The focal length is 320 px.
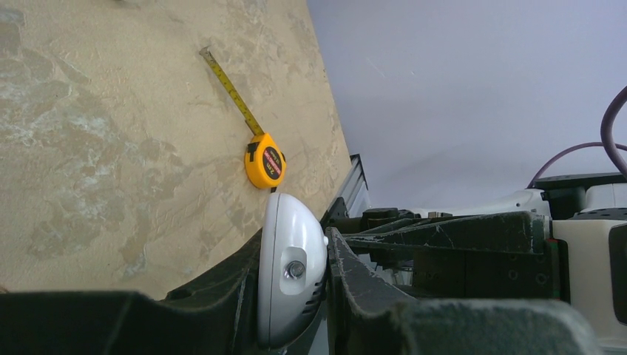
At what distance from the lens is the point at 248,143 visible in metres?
0.375

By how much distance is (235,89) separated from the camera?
0.343 metres

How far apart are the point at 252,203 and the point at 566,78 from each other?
64.2 cm

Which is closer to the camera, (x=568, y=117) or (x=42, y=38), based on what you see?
(x=42, y=38)

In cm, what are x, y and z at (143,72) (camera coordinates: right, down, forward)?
(-14.2, -8.7, 25.7)

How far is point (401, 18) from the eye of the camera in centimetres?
64.5

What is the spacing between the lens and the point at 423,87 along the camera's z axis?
685mm

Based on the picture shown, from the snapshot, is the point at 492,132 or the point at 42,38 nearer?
the point at 42,38

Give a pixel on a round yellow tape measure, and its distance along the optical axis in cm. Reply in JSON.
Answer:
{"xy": [265, 160], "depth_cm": 36.8}

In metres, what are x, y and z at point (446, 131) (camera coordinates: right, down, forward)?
(0.287, -0.109, 0.707)

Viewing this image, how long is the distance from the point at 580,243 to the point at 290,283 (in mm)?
150

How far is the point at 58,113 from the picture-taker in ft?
0.638

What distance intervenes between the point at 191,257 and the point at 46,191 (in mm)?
118

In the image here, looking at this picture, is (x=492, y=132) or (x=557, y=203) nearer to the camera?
(x=557, y=203)

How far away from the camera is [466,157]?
0.717 m

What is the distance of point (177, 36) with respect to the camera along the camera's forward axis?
298mm

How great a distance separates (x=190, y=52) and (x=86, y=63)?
11.0 centimetres

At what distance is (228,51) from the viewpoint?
14.52 inches
